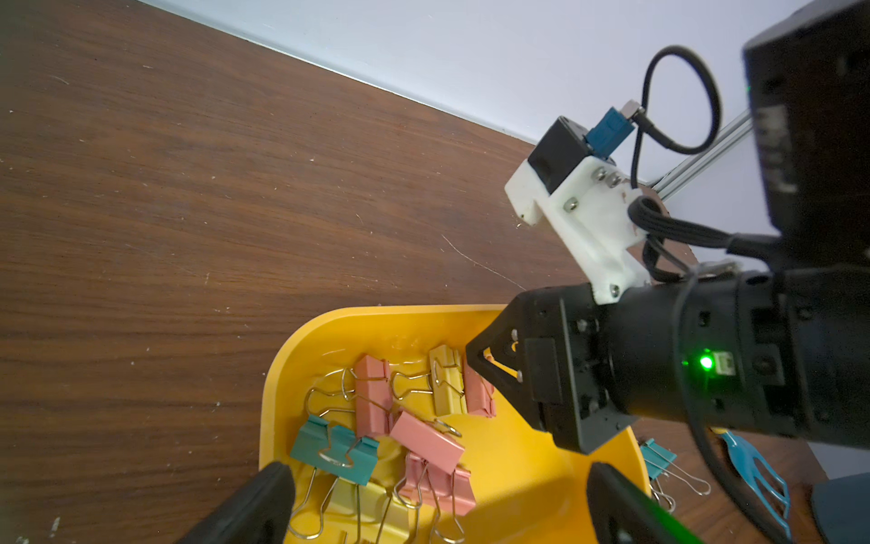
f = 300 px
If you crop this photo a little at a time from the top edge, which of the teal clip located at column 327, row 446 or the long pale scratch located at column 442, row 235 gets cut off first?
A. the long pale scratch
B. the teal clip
A
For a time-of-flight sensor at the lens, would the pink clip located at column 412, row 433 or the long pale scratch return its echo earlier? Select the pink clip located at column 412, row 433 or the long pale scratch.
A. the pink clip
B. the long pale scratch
A
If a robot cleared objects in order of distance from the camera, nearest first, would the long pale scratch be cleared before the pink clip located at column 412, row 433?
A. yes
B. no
B
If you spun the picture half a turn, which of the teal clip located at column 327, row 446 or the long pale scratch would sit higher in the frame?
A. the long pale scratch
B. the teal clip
B
